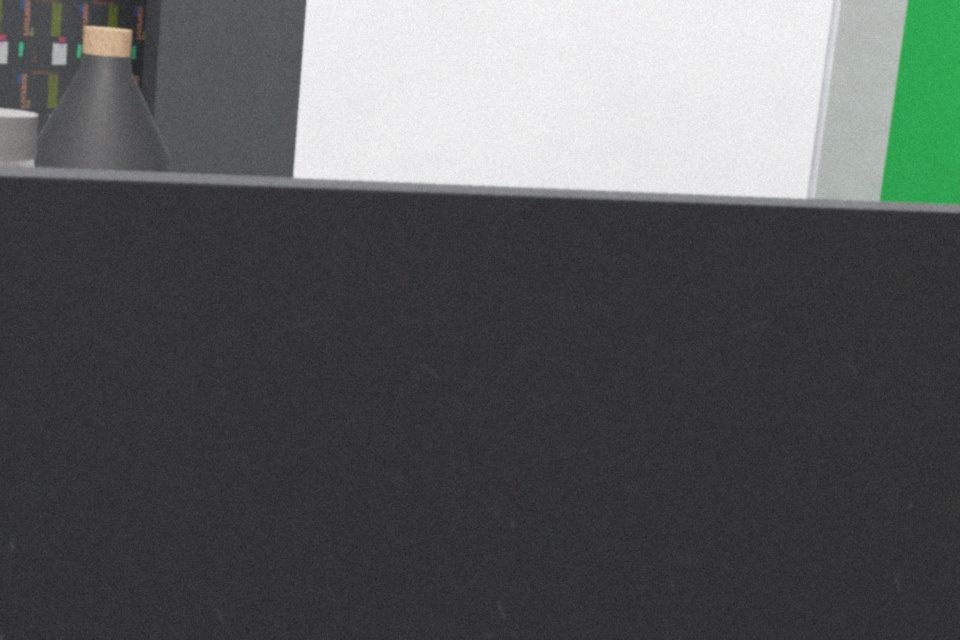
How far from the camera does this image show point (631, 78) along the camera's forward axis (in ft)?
2.634

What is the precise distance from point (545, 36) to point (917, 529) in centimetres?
29.7

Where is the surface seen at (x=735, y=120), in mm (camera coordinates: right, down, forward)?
(114, -89, 797)

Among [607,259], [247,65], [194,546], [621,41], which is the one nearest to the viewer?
[194,546]

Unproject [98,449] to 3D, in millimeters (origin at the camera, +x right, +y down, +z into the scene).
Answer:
(-106, 36, 499)

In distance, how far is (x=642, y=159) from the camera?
808mm

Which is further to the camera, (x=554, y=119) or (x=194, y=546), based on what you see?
(x=554, y=119)

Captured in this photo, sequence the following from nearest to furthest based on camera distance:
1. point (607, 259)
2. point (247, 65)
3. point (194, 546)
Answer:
1. point (194, 546)
2. point (607, 259)
3. point (247, 65)

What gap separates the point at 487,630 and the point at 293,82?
3840 mm

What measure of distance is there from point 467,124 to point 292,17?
354.6 centimetres

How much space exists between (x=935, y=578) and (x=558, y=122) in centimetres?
28.3

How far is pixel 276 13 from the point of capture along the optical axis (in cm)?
426.4

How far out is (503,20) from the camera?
0.810 m

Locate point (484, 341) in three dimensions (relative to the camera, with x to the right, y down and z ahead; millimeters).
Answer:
(1, 6, 541)

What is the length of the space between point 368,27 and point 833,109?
10.497 ft

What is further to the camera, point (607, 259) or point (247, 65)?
point (247, 65)

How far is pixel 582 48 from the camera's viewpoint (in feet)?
2.641

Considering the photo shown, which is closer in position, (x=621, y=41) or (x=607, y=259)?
(x=607, y=259)

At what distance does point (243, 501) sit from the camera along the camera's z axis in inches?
20.50

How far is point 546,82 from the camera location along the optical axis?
81.1 cm

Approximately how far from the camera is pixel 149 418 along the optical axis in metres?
0.504

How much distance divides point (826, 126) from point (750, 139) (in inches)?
125.88

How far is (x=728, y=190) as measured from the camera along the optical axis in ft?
2.636
